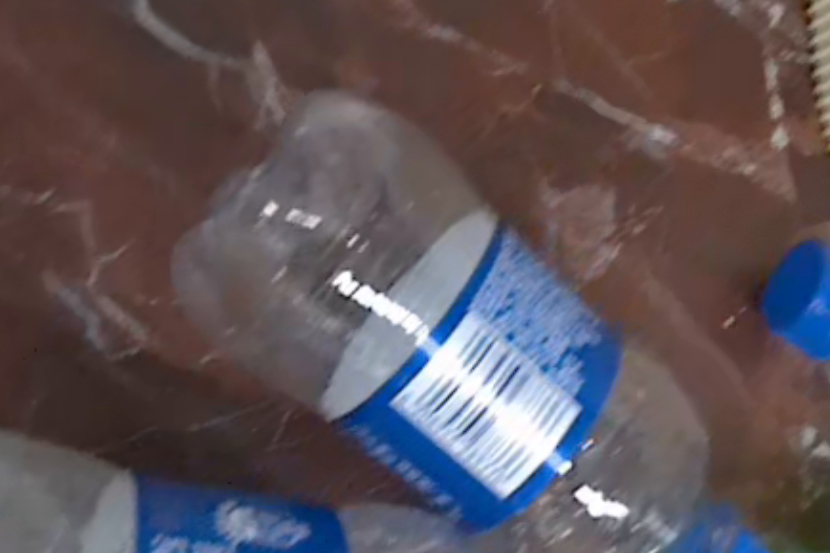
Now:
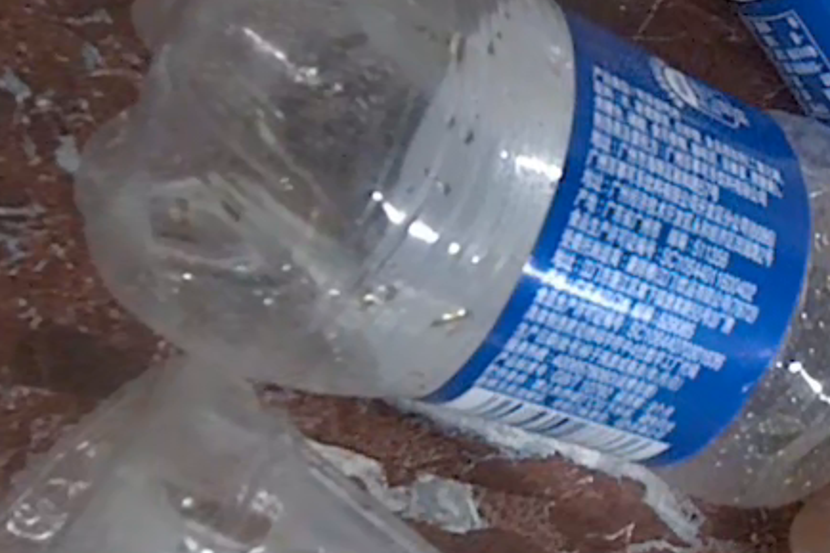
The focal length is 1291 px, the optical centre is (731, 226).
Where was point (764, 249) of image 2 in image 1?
out of view
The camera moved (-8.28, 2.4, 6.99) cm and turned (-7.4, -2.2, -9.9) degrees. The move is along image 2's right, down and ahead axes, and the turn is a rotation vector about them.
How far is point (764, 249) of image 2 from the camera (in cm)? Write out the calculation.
In image 1: out of view, so can't triangulate
Depth ≈ 18.2 cm
